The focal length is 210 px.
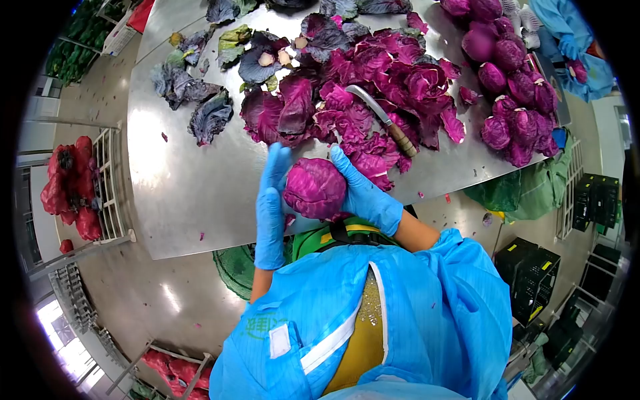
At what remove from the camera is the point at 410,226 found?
331mm

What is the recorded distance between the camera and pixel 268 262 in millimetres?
337

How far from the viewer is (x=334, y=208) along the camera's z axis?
0.298 m

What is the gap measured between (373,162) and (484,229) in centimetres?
152.8

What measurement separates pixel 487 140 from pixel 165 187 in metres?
0.886

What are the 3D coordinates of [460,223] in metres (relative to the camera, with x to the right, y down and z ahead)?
(1.004, 0.203, 1.284)

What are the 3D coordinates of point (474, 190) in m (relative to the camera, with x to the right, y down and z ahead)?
(0.931, -0.032, 1.038)

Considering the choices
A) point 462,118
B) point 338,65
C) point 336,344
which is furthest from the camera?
point 462,118

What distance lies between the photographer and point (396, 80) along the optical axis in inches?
15.90

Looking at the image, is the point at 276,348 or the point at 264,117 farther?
the point at 264,117

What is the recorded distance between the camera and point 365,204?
0.317 meters

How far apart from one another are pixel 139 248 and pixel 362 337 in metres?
2.027

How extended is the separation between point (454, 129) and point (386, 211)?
31.8 centimetres

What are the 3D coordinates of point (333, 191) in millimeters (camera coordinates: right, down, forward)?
(10, -7, 289)

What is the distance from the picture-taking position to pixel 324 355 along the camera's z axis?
0.442 ft

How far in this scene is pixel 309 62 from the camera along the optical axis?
13.95 inches

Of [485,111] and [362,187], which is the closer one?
[362,187]

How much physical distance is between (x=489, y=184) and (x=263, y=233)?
109.6cm

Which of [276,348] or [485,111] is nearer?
[276,348]

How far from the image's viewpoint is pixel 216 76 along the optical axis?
0.414m

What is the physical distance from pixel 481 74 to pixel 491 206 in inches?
34.15

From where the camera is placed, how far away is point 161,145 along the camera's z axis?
43.6cm

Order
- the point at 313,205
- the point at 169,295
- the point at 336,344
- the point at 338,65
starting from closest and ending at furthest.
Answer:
the point at 336,344, the point at 313,205, the point at 338,65, the point at 169,295
